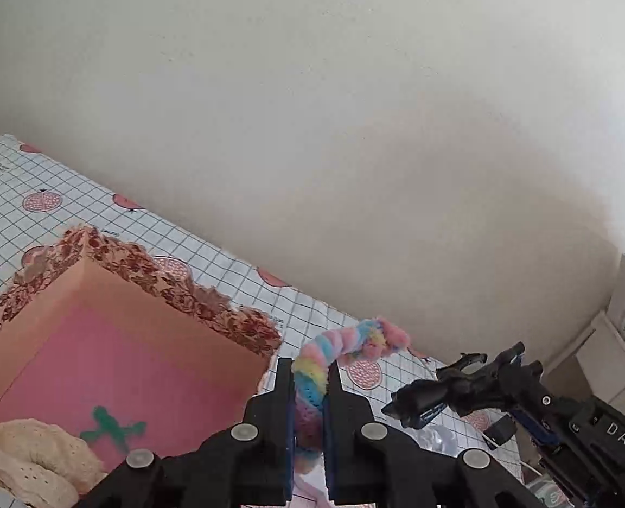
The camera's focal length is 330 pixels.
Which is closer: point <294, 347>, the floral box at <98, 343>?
The floral box at <98, 343>
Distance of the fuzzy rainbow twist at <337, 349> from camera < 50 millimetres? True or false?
False
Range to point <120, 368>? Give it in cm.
28.8 centimetres
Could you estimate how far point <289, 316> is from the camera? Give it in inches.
19.1 inches
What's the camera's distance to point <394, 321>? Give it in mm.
625 millimetres
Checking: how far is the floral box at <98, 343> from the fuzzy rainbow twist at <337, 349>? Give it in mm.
303 millimetres
